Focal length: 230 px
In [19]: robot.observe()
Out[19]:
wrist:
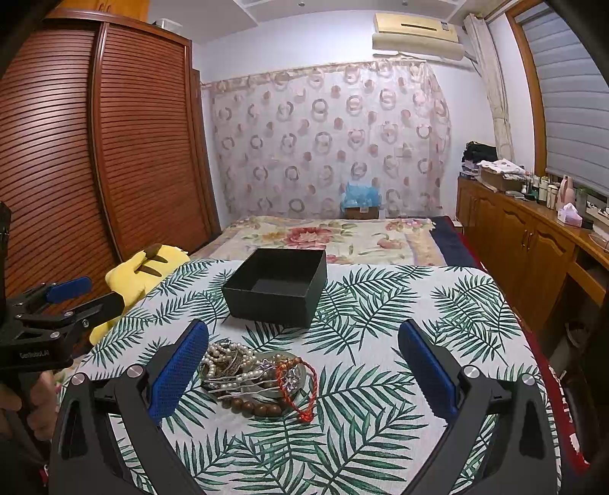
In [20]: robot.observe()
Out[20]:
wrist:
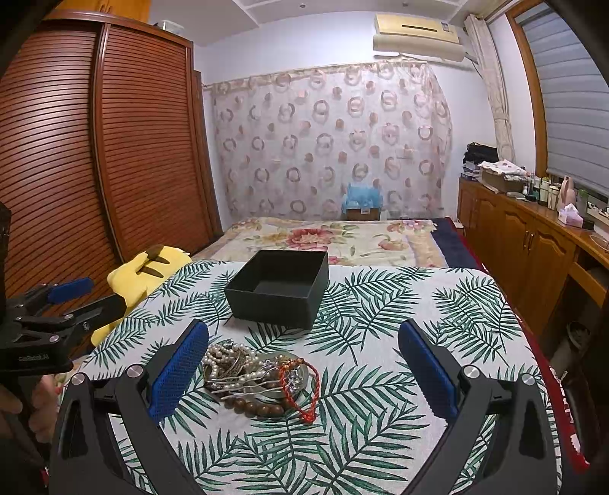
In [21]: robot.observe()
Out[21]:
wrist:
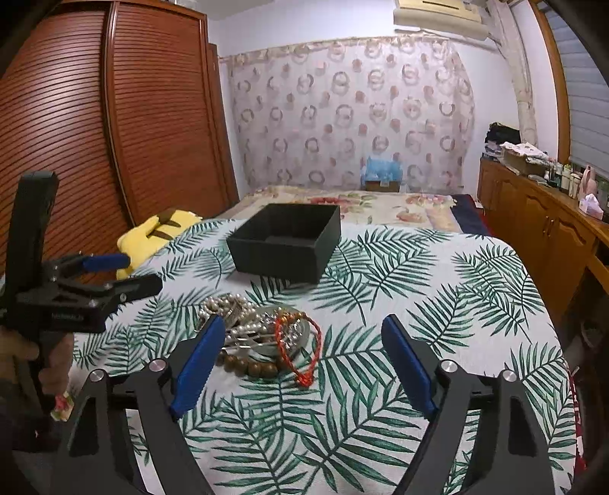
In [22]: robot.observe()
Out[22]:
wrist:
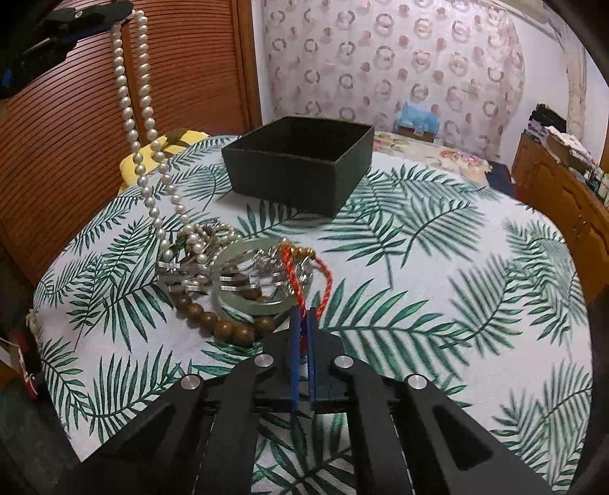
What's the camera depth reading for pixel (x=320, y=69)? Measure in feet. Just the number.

5.2

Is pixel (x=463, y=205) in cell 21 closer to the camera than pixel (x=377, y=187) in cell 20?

yep

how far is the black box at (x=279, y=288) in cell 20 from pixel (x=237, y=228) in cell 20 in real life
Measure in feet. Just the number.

3.9

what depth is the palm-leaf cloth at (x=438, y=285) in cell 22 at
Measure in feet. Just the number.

0.5

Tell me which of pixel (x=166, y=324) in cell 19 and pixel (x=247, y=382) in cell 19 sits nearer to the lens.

pixel (x=247, y=382) in cell 19

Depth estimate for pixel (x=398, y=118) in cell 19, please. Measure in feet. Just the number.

5.6

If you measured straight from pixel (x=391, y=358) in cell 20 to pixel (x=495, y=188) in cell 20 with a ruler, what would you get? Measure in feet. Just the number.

5.8

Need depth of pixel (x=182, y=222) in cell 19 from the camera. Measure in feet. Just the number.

3.9

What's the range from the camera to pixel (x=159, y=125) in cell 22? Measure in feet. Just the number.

2.4

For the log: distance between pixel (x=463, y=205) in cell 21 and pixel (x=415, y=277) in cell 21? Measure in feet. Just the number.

4.0

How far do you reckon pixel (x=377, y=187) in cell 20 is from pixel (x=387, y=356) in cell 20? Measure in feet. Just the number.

6.7

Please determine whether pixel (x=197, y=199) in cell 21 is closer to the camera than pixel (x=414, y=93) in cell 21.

yep

